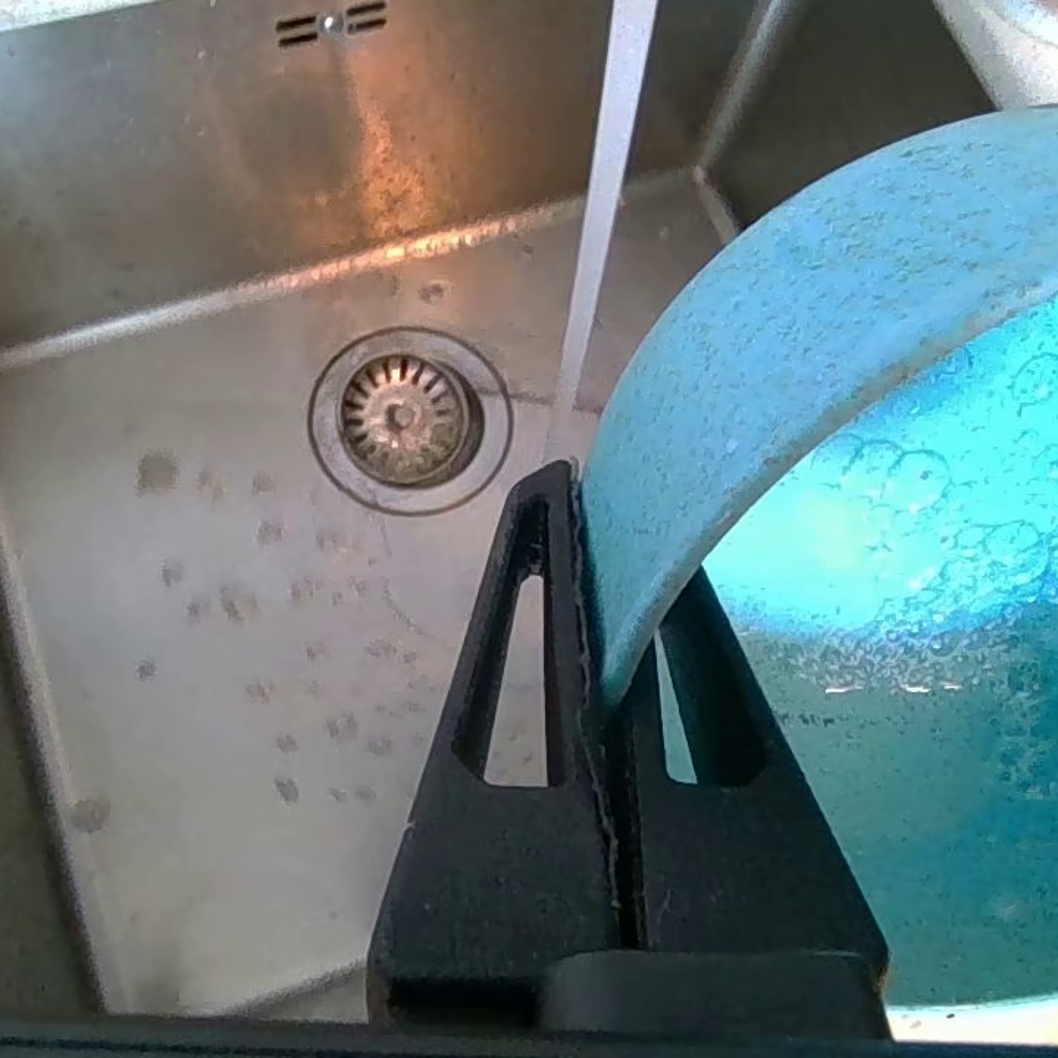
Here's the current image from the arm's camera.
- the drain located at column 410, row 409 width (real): 11.4 centimetres
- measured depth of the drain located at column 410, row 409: 55.3 centimetres
